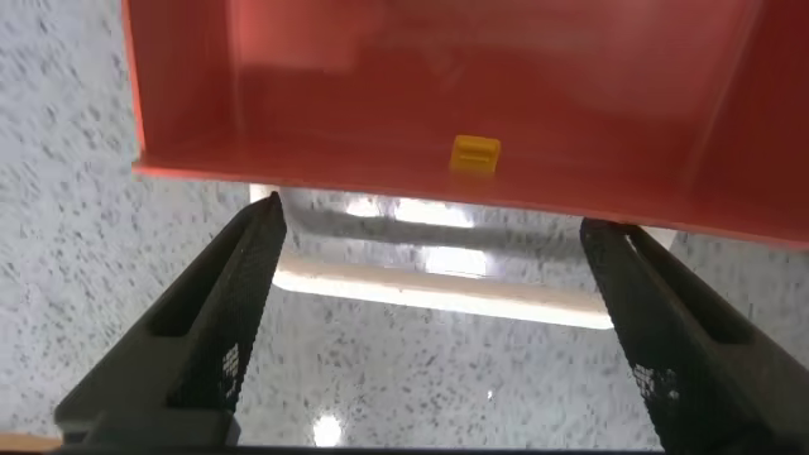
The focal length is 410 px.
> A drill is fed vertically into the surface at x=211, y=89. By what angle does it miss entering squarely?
86°.
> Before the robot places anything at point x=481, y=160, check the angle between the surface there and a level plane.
70°.
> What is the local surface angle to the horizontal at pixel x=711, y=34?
10°.
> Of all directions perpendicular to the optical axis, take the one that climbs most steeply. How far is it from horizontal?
21°.
